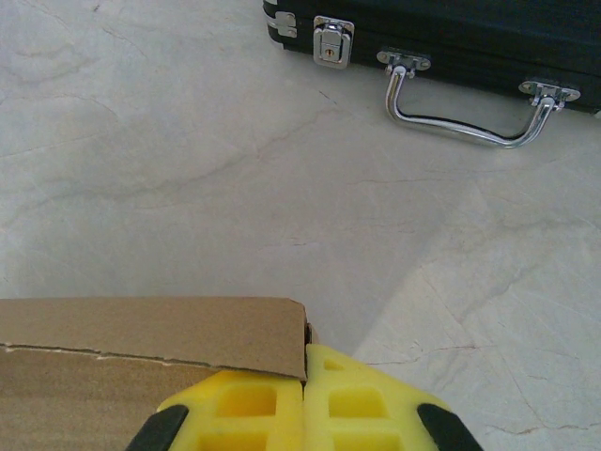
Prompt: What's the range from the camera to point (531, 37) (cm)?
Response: 20.6cm

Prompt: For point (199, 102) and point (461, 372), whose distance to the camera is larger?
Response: point (199, 102)

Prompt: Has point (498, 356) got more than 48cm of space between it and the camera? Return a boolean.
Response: false

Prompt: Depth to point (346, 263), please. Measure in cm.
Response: 24.5cm

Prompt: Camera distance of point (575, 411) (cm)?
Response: 21.6cm

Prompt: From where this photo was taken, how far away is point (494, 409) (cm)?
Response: 21.9cm

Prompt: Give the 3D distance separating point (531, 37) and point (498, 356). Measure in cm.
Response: 18.8cm

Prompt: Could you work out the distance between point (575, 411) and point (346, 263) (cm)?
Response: 15.9cm

